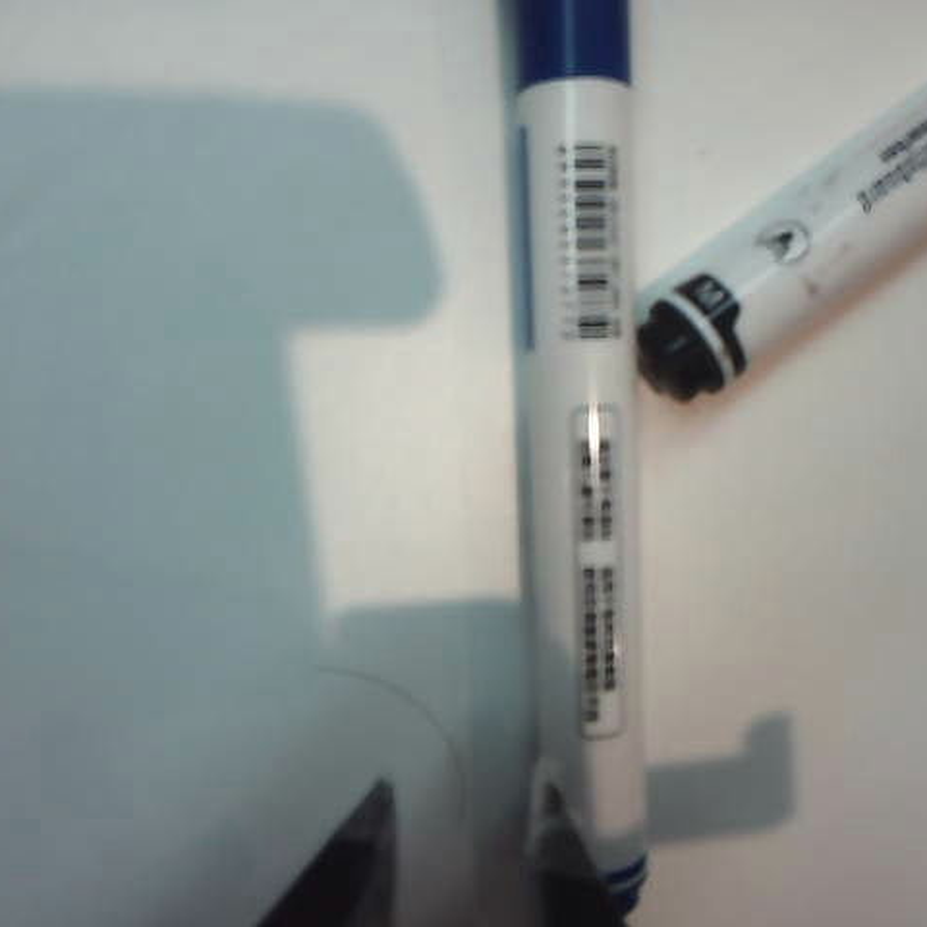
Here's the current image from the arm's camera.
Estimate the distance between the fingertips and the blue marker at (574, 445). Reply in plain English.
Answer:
4.7 cm.
